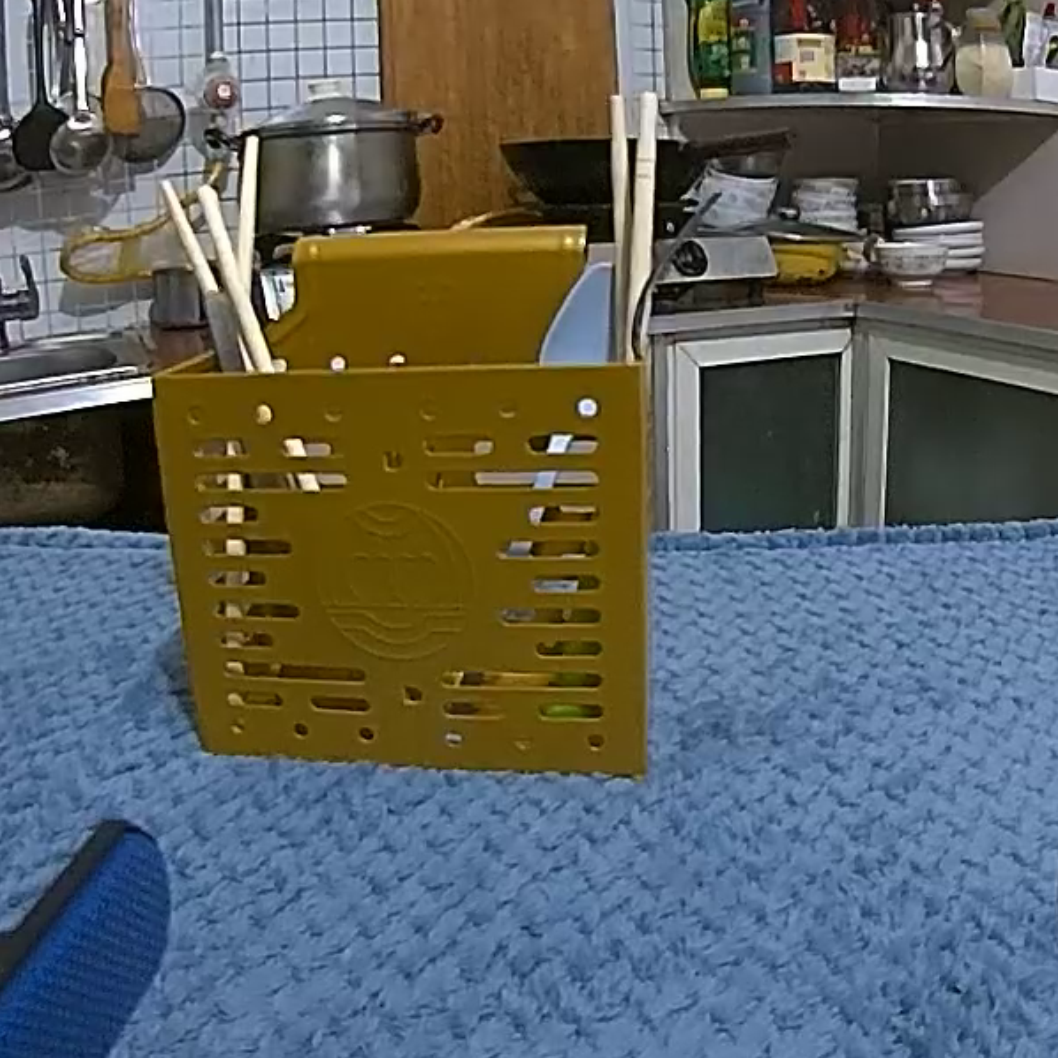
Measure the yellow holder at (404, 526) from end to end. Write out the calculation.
True size ~ 18.1 cm
Edges: (403, 234), (403, 763)
Apparent size = 763 - 234 = 529 px
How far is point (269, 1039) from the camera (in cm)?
22.0
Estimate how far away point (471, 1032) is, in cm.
22.5
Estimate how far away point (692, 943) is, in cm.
25.6
